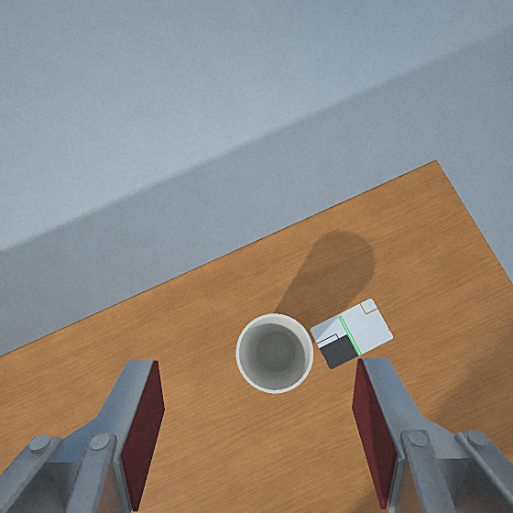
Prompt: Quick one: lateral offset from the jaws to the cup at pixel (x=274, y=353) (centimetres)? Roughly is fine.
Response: Right by 2 centimetres.

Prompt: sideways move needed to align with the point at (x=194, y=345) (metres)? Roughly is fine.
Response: Left by 0.08 metres.

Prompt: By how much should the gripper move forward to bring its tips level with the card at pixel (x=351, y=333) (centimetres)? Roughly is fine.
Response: ~29 centimetres.

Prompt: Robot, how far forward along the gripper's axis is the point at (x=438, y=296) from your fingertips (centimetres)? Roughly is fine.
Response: ~32 centimetres.

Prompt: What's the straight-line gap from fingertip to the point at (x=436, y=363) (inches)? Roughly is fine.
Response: ~16 inches.

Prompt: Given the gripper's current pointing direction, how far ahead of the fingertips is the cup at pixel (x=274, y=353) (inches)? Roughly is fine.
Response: ~11 inches.

